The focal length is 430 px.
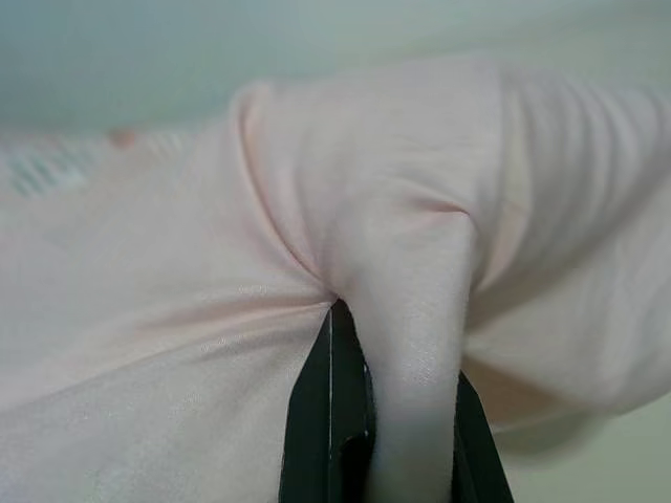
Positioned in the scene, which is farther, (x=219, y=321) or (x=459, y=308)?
(x=219, y=321)

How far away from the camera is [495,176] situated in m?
0.102

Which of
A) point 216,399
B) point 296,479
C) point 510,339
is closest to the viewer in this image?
point 296,479

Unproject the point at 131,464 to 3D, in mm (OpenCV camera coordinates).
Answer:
(-44, 47, 91)

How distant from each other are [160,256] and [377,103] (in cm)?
7.9

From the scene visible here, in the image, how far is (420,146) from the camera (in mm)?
105

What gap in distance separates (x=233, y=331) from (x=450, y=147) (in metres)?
0.072

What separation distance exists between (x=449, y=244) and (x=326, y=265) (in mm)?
33

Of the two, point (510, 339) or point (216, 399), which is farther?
point (510, 339)

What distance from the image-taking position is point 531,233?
112 mm

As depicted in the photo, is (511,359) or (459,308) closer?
(459,308)

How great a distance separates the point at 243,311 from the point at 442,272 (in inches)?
2.45

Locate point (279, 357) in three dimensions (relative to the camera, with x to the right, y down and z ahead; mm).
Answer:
(-15, 28, 108)

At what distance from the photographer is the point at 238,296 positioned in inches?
4.53

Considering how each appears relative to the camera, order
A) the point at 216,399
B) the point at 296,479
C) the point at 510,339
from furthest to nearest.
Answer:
the point at 510,339
the point at 216,399
the point at 296,479

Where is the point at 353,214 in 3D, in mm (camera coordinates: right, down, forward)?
(4, -7, 91)

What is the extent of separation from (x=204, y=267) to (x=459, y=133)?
0.079 m

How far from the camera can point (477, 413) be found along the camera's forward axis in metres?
0.069

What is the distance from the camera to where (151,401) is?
10.0 centimetres

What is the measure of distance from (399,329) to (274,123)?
92mm

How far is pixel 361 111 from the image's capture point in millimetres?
120

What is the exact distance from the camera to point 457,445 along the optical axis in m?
0.065

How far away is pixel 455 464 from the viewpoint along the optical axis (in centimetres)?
6.4
